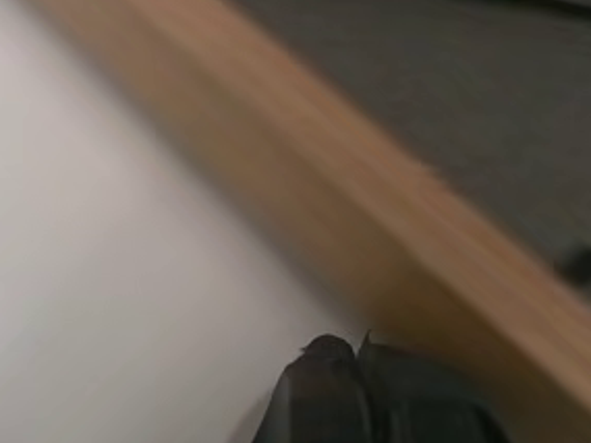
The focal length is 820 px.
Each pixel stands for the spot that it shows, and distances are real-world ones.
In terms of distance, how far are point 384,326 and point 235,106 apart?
32 mm

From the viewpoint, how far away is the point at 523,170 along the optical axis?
0.341 ft

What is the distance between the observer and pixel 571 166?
0.105 m

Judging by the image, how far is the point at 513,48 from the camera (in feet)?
0.379

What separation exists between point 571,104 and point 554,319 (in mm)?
39

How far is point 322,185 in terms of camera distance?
0.095 meters

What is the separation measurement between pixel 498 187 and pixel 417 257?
2.0 cm

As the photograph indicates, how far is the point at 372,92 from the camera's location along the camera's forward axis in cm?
10.7

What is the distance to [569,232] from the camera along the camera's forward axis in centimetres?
10.0

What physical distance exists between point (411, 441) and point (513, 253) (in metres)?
0.030

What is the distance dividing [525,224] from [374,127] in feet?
0.073

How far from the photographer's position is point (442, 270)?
0.087 meters

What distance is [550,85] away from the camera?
0.370 ft

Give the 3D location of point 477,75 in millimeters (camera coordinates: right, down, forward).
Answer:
(24, -19, 111)

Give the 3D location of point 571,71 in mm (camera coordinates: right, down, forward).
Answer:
(38, -21, 115)

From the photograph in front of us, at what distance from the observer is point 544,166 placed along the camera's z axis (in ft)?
0.344

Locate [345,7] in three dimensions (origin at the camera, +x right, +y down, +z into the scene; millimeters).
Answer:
(7, -29, 113)
